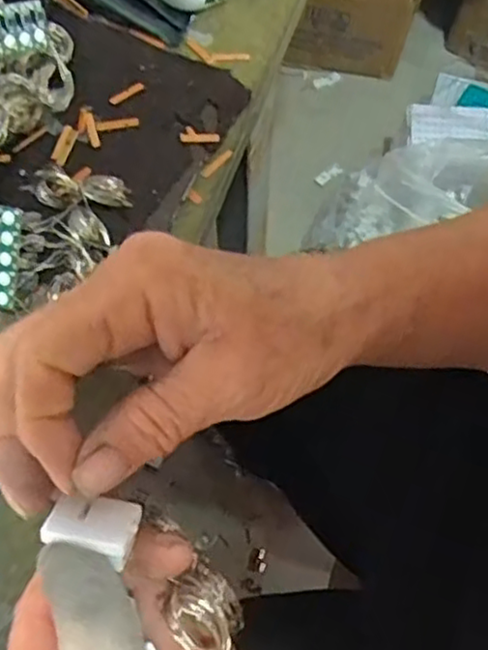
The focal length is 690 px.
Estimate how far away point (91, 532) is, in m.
0.211
